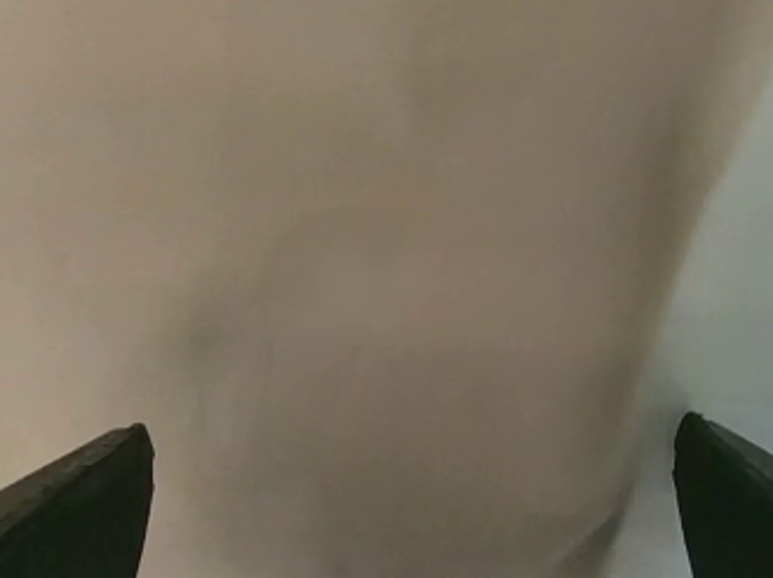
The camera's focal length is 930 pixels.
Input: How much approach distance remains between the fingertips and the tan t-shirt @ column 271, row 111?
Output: 4.7 cm along the approach axis.
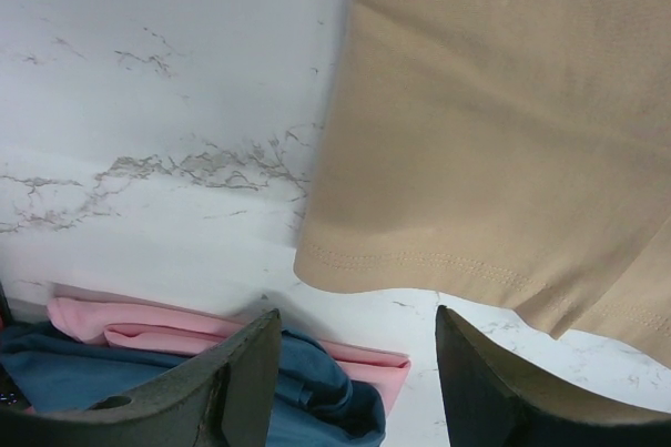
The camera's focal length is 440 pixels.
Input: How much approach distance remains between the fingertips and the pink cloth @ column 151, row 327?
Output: 4.8 cm along the approach axis.
